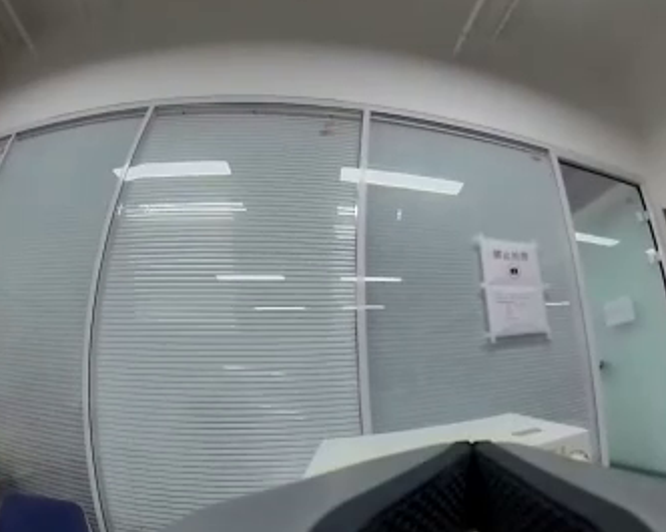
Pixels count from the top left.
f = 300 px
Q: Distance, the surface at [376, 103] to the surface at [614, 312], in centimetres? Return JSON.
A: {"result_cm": 173}
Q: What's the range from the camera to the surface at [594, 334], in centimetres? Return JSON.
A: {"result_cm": 103}
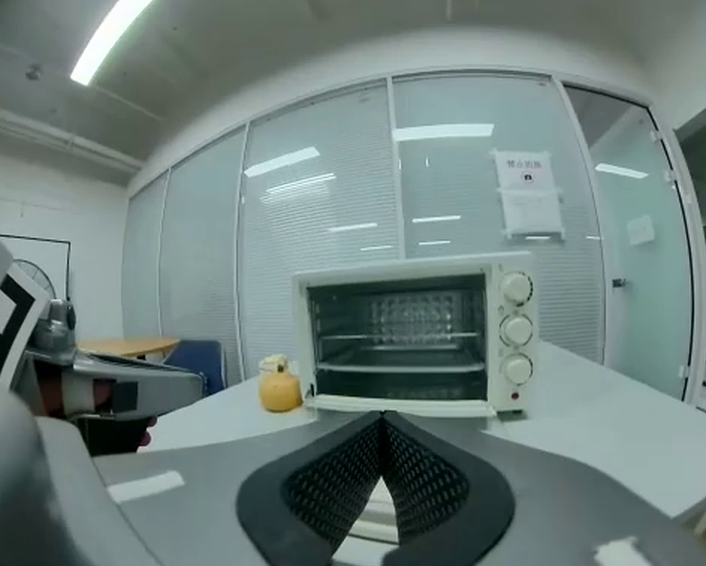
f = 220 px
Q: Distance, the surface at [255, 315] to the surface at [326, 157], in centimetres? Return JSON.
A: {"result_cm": 105}
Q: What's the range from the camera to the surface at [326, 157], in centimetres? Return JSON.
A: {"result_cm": 128}
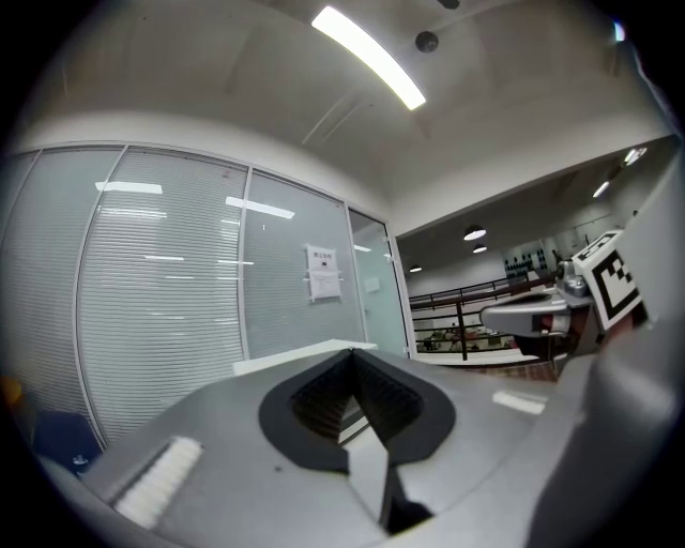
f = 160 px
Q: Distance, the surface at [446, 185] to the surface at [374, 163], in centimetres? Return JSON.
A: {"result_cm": 144}
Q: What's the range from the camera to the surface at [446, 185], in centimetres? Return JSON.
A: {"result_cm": 186}
